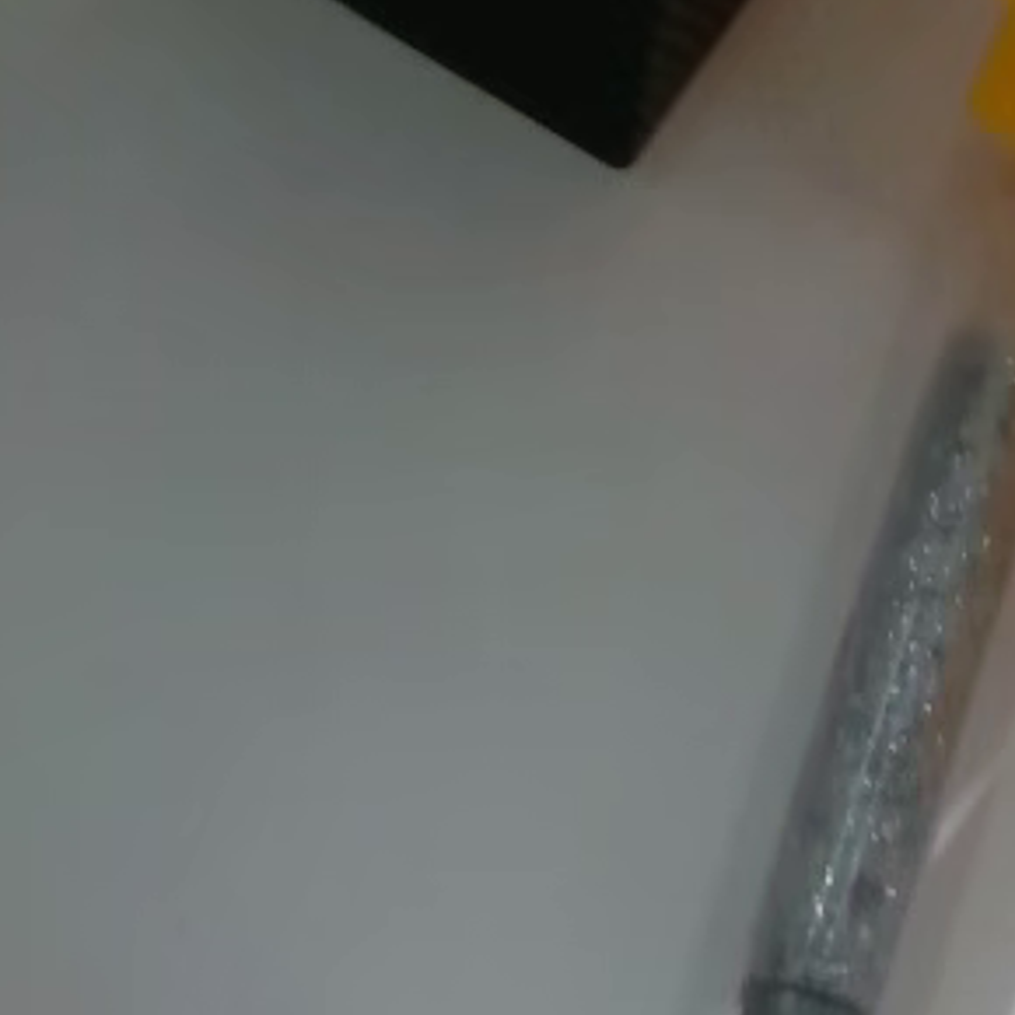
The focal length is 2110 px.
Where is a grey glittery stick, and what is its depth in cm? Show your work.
Location: (869, 792)
Endpoints: (800, 792), (934, 832)
Size in pixels = sqrt((934 - 800)**2 + (832 - 792)**2) = 140 px
Actual size ~ 1.5 cm
Distance = focal length * actual size / size in pixels = 2110 * 1.5 / 140 = 22.6 cm
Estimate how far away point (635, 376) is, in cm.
25.2
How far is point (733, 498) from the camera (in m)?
0.248
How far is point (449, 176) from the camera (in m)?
0.258
